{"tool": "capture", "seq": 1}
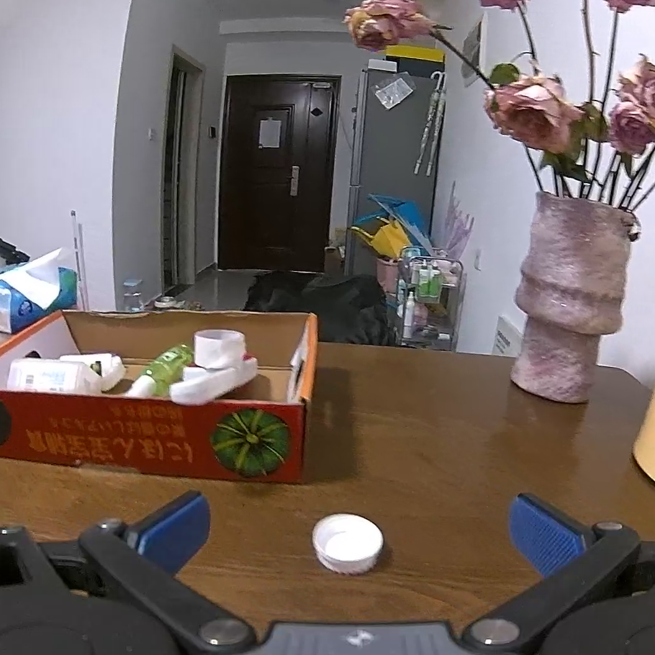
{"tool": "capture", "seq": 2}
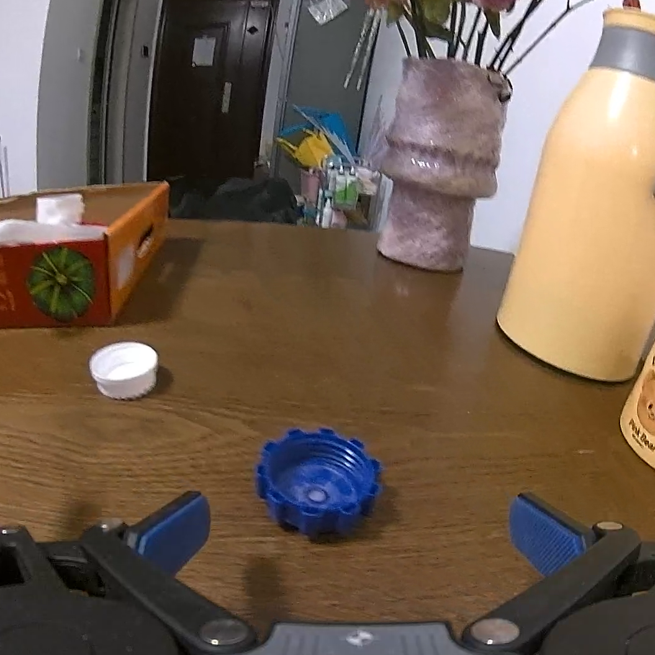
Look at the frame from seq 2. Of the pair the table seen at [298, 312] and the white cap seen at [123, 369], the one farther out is the table.
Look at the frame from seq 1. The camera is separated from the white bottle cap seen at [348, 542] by two hundred seventy-five millimetres.
